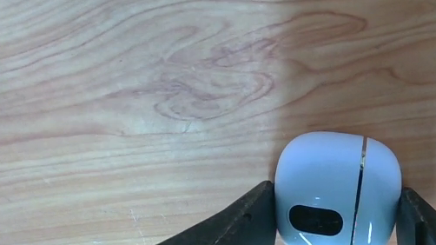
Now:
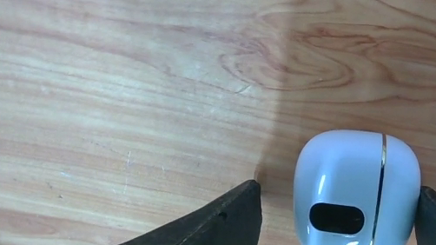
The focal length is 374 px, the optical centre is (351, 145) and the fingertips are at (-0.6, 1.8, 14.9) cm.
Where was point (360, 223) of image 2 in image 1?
[338, 225]
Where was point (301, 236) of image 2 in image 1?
[286, 241]
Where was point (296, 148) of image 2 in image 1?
[262, 162]
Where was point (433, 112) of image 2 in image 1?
[365, 86]
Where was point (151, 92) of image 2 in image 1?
[120, 156]
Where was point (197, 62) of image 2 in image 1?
[140, 118]
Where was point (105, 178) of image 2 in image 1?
[125, 236]
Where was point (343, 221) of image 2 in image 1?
[322, 223]
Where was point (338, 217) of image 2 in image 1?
[317, 220]
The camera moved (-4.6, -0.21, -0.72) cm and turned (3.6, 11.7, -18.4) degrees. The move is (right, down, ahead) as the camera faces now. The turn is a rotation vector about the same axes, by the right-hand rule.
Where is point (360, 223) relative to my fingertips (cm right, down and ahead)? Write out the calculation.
Same point in image 1: (338, 225)
Lens distortion: small
Without the rotation = (338, 225) rotated by (-3.6, -11.7, 18.4) degrees = (230, 232)
Disparity in x = 230 - 360 = -130 px
Pixels from centre = 230 - 351 = -121 px
Depth = (focal length × move right - pixels from centre × move ahead) / disparity = (374 × (-4.6) - (-121) × (-0.72)) / (-130) = (-1720.4 - 87.12) / (-130) = -1807.52 / (-130) = 13.9 cm
Right of the camera = (x - centre x) × depth / focal length = (360 - 351) × 13.9 / 374 = 0.3 cm
Down from the camera = (y - centre y) × depth / focal length = (223 - 145) × 13.9 / 374 = 2.9 cm
Offset = (right, down, depth) - fingertips = (0.3, 2.9, 13.9) - (-0.6, 1.8, 14.9) = (0.9, 1.1, -1.0) cm
If I closed now, would that point be between the fingertips? yes
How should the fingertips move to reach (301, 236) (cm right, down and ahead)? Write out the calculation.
Same point in image 1: (286, 241)
Lens distortion: small
Without the rotation = (286, 241) rotated by (-3.6, -11.7, 18.4) degrees = (168, 233)
Disparity in x = 168 - 301 = -133 px
Pixels from centre = 168 - 351 = -183 px
Depth = (focal length × move right - pixels from centre × move ahead) / disparity = (374 × (-4.6) - (-183) × (-0.72)) / (-133) = (-1720.4 - 131.76) / (-133) = -1852.16 / (-133) = 13.9 cm
Right of the camera = (x - centre x) × depth / focal length = (301 - 351) × 13.9 / 374 = -1.9 cm
Down from the camera = (y - centre y) × depth / focal length = (236 - 145) × 13.9 / 374 = 3.4 cm
Offset = (right, down, depth) - fingertips = (-1.9, 3.4, 13.9) - (-0.6, 1.8, 14.9) = (-1.3, 1.6, -1.0) cm
If I closed now, would that point be between the fingertips? yes
